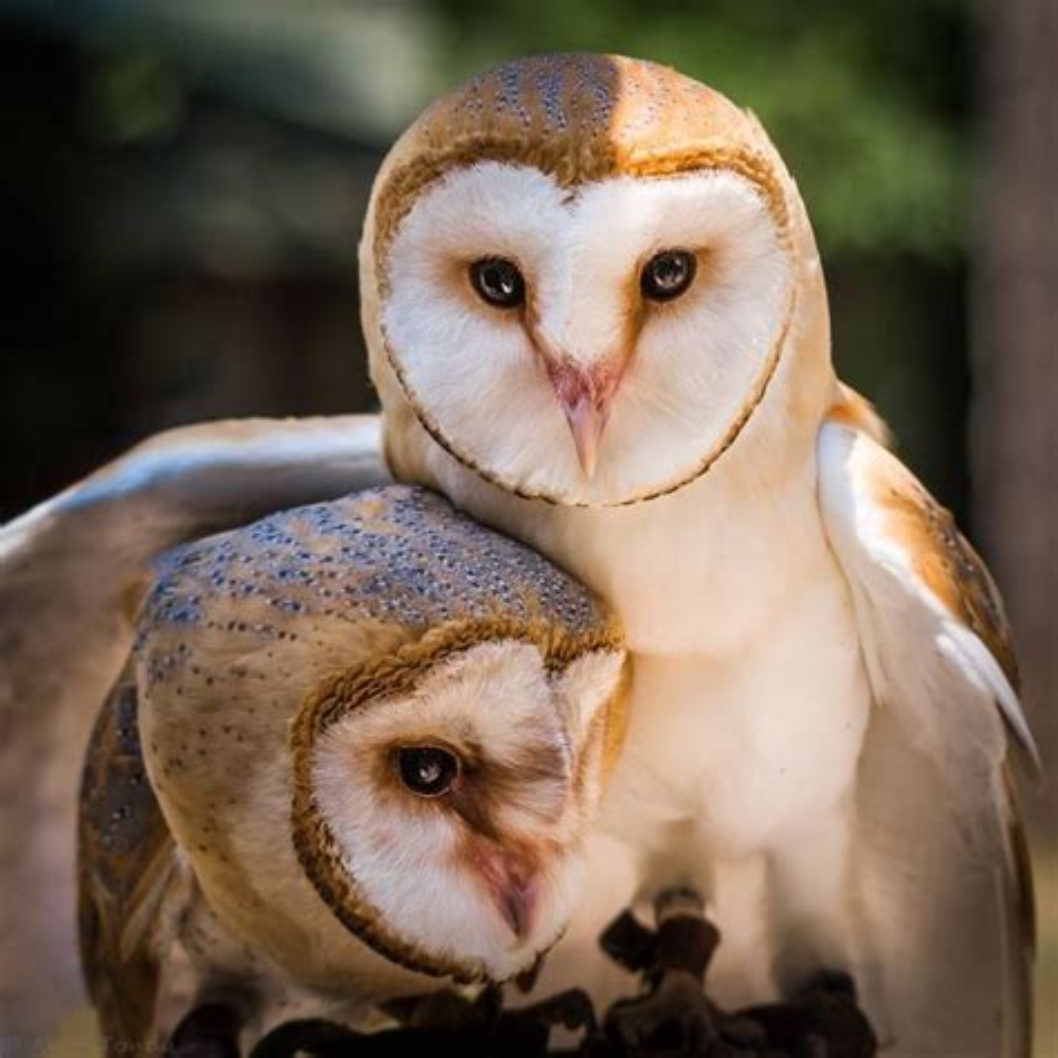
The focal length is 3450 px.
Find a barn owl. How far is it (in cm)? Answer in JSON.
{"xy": [340, 768], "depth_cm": 72.8}
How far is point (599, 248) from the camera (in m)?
0.70
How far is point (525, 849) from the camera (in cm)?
74.4
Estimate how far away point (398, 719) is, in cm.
72.5
